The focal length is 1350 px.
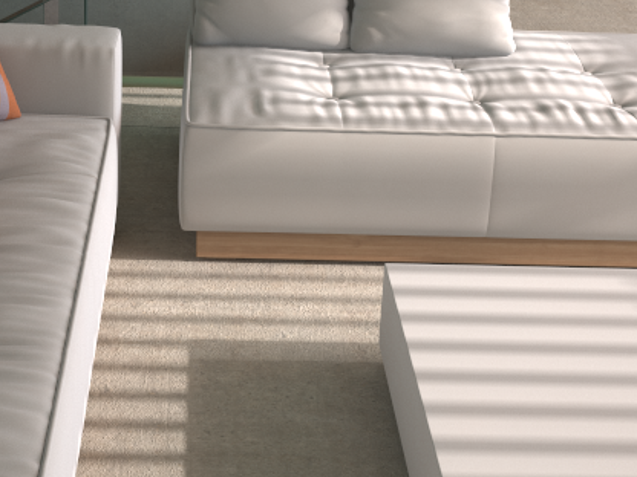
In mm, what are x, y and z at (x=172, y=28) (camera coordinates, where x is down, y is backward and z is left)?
(-730, -4662, 509)

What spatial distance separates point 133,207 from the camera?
12.6 ft

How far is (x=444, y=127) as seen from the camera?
3.43m

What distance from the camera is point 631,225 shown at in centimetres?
355

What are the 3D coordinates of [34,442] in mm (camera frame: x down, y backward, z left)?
(307, -2106, 433)

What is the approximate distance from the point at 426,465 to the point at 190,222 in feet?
3.86

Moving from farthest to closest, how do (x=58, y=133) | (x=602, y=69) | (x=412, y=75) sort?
1. (x=602, y=69)
2. (x=412, y=75)
3. (x=58, y=133)

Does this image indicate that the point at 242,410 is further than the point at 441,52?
No

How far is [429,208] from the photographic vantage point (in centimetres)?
349

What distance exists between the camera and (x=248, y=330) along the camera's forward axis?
10.7 ft

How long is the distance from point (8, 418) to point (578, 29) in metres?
4.05

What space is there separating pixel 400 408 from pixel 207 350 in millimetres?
551

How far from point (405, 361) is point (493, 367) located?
7.0 inches

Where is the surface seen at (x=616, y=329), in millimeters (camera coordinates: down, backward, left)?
(179, -2853, -604)

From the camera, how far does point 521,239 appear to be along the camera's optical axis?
141 inches

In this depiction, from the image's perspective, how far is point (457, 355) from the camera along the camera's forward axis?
107 inches

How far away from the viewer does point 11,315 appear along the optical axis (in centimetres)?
241

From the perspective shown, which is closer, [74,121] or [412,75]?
[74,121]

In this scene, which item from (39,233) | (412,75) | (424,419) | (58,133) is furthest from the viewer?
(412,75)

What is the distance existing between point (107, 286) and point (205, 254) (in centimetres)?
28

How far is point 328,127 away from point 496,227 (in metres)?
0.51

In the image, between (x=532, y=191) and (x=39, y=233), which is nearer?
(x=39, y=233)

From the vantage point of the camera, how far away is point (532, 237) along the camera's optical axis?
3.56 meters
